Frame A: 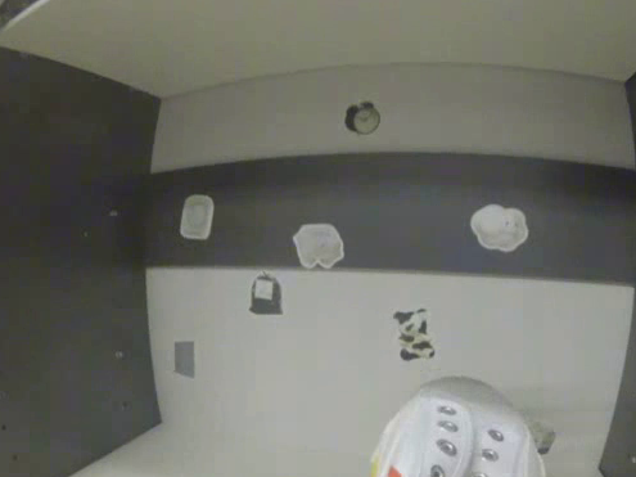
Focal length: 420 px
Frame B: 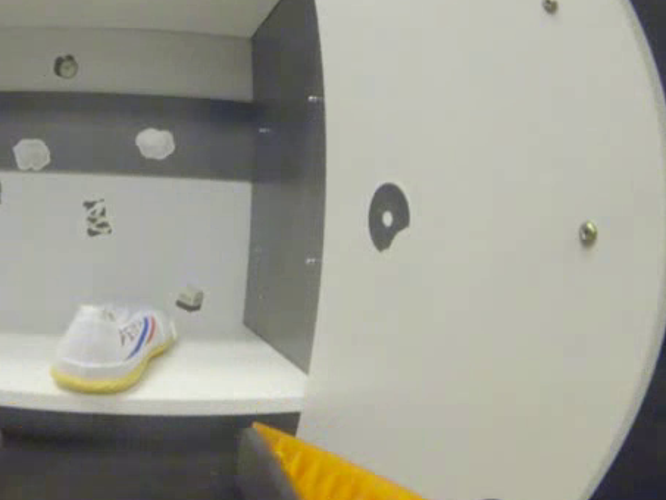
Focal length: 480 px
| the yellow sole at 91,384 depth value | 11 in |
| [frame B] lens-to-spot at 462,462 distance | 7 in |
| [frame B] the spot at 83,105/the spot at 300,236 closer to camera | The spot at 300,236 |
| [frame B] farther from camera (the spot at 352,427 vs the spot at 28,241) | The spot at 28,241 |
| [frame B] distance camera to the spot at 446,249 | 9 in |
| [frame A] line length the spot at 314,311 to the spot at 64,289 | 10 in |
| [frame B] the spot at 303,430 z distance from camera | 13 in |
